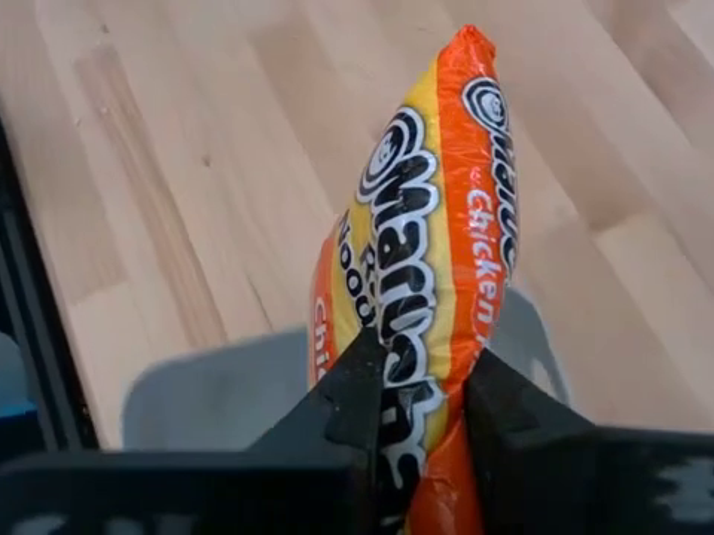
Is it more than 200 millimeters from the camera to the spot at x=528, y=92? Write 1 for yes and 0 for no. 1
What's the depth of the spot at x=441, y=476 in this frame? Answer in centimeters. Looks like 7.4 centimeters.
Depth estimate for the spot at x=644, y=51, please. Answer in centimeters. It's roughly 33.1 centimeters from the lens.
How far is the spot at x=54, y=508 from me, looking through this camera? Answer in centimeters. It's about 3.6 centimeters away.
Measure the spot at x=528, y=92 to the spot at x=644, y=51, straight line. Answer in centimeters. My estimate is 8.7 centimeters.
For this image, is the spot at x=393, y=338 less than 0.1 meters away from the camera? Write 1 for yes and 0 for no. 1
